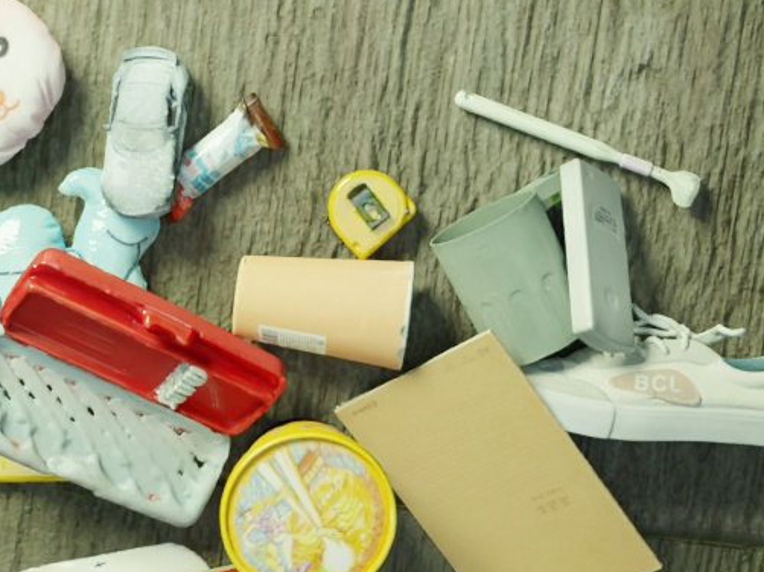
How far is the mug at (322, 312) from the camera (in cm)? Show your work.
Edge pixels: (233, 301), (411, 316)
True size ≈ 12.7 cm
Size in the image = √((411 − 233)² + (316 − 301)²) = 179 px
Focal length ≈ 1400 px
Depth = focal length × true size / size in the image = 1400 × 12.7 / 179 = 99.3 cm
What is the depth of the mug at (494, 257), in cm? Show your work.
Edge pixels: (487, 204), (559, 352)
True size ≈ 11.8 cm
Size in the image = √((559 − 487)² + (352 − 204)²) = 165 px
Depth = focal length × true size / size in the image = 1400 × 11.8 / 165 = 100.1 cm
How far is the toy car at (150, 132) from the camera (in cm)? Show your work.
Edge pixels: (155, 46), (136, 217)
True size ≈ 12.0 cm
Size in the image = √((155 − 136)² + (217 − 46)²) = 172 px
Depth = focal length × true size / size in the image = 1400 × 12.0 / 172 = 97.7 cm
